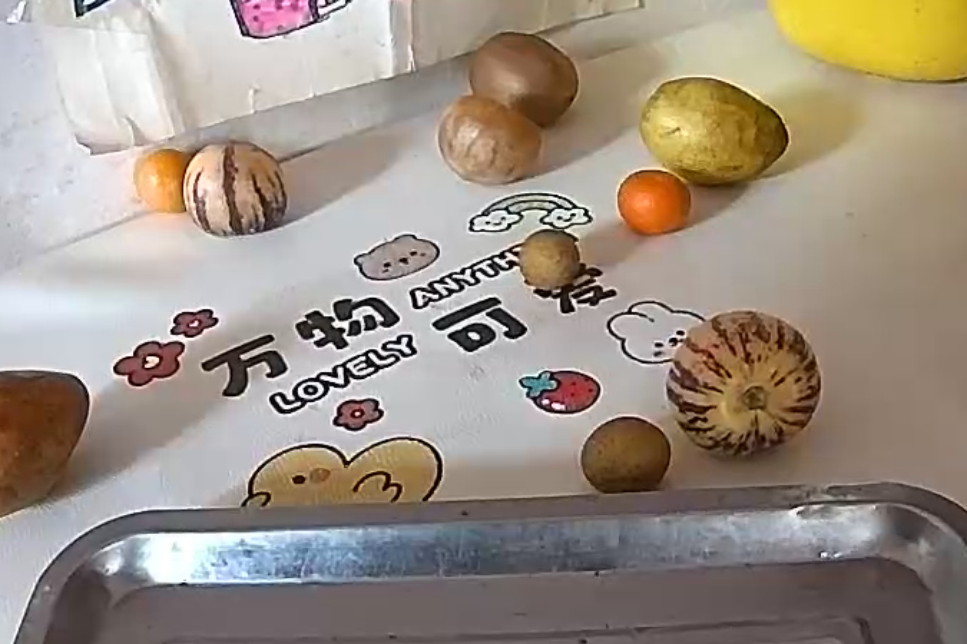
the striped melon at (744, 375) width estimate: 5 cm
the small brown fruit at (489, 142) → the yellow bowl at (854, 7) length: 24 cm
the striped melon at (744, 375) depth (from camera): 36 cm
